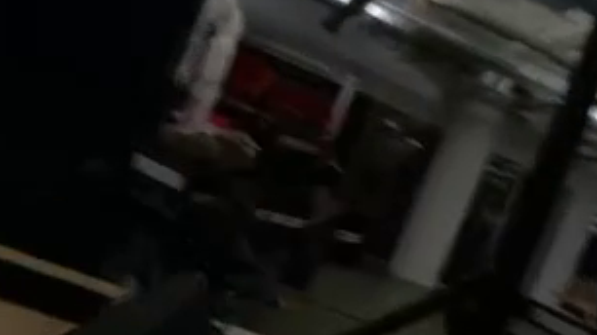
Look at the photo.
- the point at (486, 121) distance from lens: 213.1 in
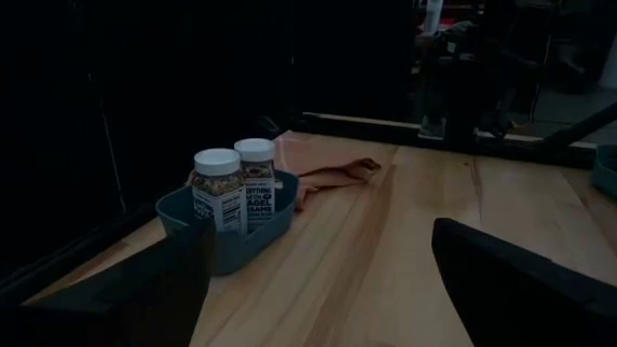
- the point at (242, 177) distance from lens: 14.2 in
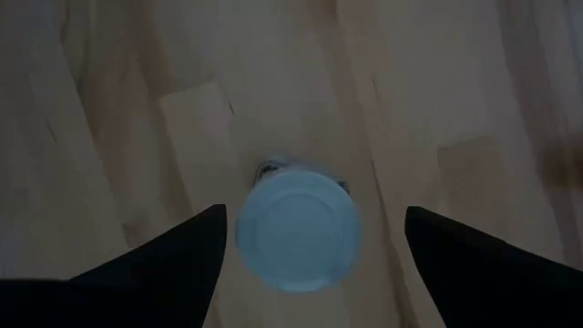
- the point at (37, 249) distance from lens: 8.2 in
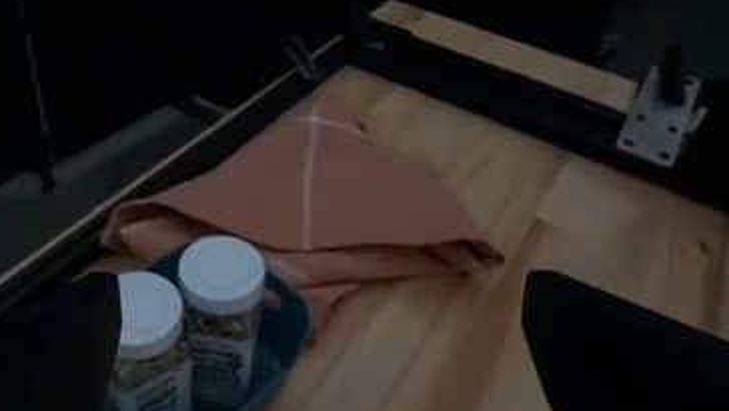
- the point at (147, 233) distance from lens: 17.6 in
